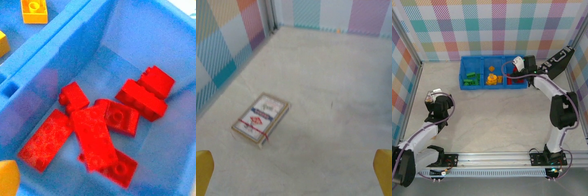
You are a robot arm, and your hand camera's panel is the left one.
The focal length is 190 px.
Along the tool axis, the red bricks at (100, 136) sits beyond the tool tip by ninety-five millimetres.
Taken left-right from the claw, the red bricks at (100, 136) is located fourteen millimetres left.
